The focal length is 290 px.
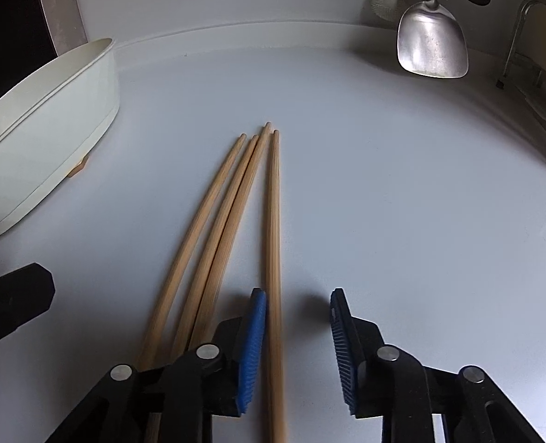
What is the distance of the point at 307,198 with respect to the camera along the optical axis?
170mm

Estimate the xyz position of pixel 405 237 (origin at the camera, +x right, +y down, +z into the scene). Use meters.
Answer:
(0.073, 0.009, 0.147)

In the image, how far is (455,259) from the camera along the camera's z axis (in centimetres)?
13.4

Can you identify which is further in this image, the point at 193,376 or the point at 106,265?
the point at 106,265

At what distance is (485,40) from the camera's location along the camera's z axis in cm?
26.4

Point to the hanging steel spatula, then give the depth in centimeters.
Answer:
(432, 36), 23.4 centimeters

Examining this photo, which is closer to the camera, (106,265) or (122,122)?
(106,265)

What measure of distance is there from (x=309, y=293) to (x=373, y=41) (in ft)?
1.182

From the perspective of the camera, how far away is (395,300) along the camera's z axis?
0.411 ft

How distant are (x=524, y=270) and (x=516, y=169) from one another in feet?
0.358

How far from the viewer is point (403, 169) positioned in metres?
0.180

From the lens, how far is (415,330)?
114 mm

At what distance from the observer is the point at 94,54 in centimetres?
27.5

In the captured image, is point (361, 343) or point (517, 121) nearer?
point (361, 343)

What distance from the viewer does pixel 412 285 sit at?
12.9 centimetres

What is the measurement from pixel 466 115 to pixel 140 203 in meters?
0.305

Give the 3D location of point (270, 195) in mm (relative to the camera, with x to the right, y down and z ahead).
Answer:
(-1, -15, 169)

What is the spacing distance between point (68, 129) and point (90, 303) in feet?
0.461
